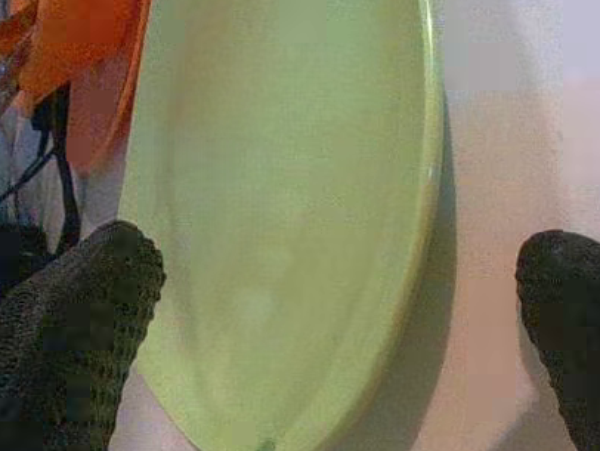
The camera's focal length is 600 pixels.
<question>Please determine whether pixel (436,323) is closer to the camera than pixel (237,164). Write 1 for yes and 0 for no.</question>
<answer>1</answer>
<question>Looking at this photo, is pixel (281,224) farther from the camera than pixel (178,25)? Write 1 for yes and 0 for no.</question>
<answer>0</answer>
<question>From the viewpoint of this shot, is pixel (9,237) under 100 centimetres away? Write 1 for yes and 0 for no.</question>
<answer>1</answer>
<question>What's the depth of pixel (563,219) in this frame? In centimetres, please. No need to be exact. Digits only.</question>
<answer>11</answer>
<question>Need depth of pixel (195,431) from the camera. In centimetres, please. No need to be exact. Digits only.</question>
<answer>22</answer>
